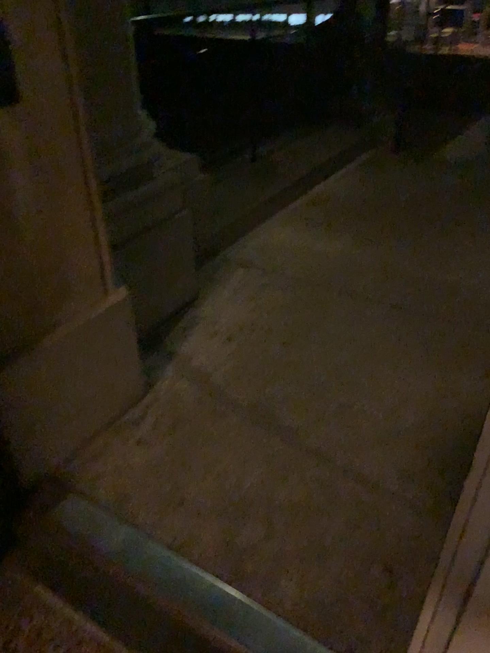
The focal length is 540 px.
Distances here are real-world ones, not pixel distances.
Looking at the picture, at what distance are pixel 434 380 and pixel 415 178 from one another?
2.55m

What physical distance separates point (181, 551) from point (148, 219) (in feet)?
4.43

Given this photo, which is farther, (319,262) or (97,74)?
(319,262)

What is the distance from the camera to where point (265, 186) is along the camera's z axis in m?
3.77

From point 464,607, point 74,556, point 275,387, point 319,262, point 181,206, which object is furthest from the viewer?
point 319,262

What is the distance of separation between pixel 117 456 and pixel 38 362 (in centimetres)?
47

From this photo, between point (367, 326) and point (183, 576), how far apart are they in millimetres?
1459

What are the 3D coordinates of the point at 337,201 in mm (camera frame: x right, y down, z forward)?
(664, -843, 3879)

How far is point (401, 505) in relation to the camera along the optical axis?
66.5 inches

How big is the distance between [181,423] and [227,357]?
1.44 feet

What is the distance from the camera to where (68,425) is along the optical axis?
1812 mm

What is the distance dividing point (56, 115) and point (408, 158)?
12.7ft

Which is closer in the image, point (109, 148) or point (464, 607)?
point (464, 607)

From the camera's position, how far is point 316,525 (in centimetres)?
163

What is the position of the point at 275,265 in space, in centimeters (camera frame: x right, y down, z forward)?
(18, -30, 305)

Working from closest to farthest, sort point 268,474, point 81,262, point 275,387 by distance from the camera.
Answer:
point 81,262
point 268,474
point 275,387

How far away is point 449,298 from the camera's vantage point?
9.00 ft

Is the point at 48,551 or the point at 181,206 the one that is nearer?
the point at 48,551

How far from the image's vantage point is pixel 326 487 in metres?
1.76

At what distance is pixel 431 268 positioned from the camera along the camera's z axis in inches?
119

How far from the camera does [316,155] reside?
4.37 metres

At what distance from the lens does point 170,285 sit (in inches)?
101

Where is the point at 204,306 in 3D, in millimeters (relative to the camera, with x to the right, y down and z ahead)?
(-198, -66, 2701)
